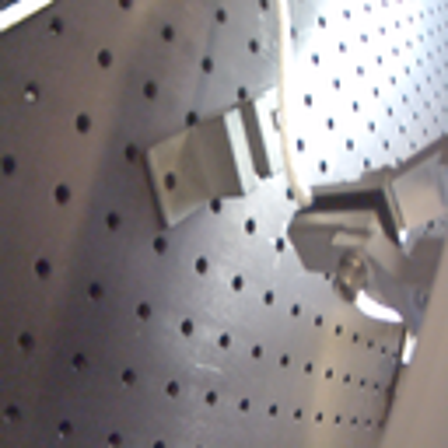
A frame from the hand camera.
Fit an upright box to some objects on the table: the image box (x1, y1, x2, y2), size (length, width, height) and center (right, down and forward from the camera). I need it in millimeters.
metal bracket: [147, 91, 280, 228]; [82, 29, 28]; [6, -27, 178] mm

